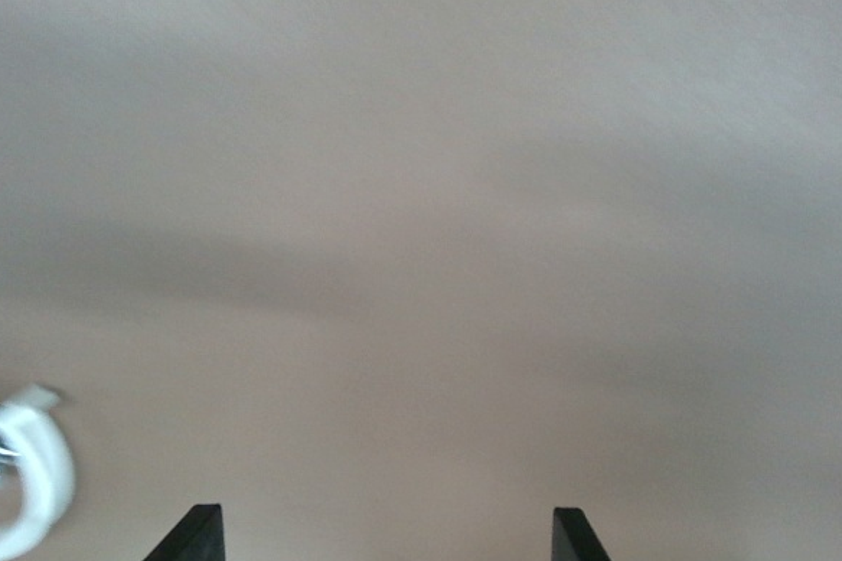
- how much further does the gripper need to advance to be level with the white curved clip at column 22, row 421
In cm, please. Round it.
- Around 19 centimetres forward.
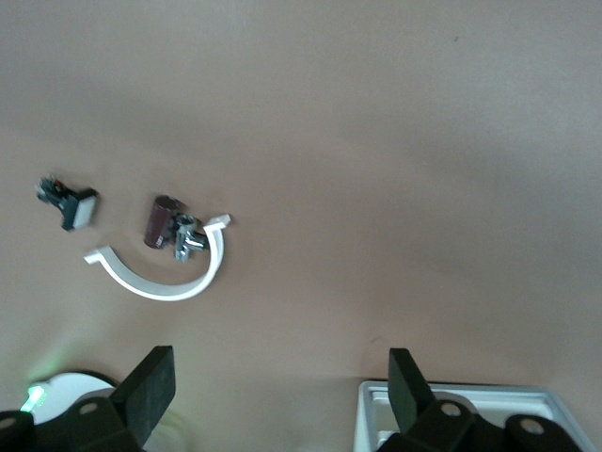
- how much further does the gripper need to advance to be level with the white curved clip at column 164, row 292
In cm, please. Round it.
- Around 32 centimetres forward.
